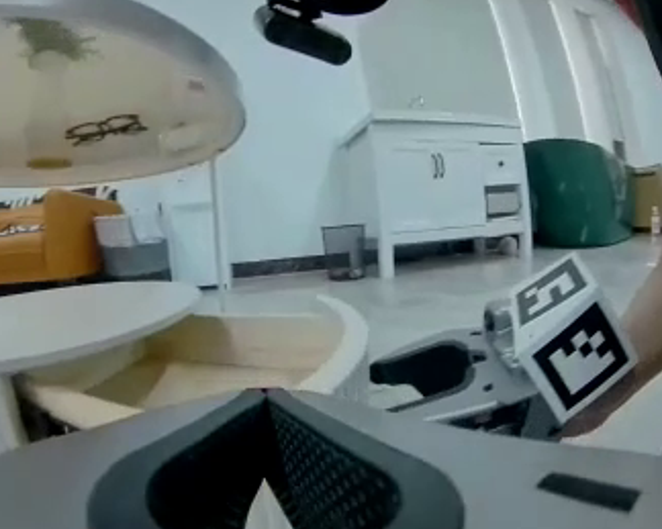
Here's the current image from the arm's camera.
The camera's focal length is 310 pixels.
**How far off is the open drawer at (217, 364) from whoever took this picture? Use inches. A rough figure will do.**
Around 16 in.

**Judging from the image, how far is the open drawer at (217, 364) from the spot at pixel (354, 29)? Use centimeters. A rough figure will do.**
Around 235 cm.

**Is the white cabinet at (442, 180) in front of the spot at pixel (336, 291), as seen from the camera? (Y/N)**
N.

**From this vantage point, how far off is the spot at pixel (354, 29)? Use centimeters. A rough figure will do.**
Around 188 cm.

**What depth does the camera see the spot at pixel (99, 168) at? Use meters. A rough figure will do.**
Around 0.48 m.

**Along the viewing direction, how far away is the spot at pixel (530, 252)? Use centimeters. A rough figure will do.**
Around 180 cm.

